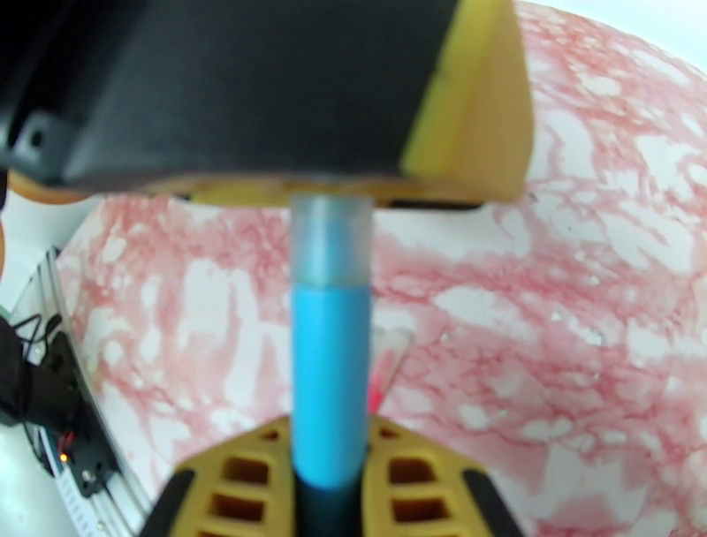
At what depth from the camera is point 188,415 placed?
235 mm

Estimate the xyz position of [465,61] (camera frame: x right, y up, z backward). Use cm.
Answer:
(1.4, 2.0, -3.2)

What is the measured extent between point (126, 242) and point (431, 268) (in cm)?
32.5

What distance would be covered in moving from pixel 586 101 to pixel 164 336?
0.425 metres

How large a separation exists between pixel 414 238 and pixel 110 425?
0.981 ft

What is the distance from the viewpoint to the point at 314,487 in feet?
0.204

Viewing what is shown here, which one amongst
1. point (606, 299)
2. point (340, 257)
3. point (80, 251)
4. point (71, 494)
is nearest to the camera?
point (340, 257)

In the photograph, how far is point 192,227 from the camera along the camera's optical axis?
333 mm

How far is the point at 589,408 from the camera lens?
151mm

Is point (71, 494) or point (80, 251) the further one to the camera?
point (80, 251)

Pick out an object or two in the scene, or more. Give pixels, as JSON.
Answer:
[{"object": "pale see-through cap", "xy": [331, 238]}]

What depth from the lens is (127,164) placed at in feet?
0.095

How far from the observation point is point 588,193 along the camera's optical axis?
8.35 inches

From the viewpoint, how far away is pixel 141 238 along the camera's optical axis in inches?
14.11

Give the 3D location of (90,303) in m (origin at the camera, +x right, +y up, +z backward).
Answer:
(-0.272, -0.053, -0.343)

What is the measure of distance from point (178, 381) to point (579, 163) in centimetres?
34.9

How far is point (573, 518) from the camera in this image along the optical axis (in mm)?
122

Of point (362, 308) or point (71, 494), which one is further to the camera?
point (71, 494)
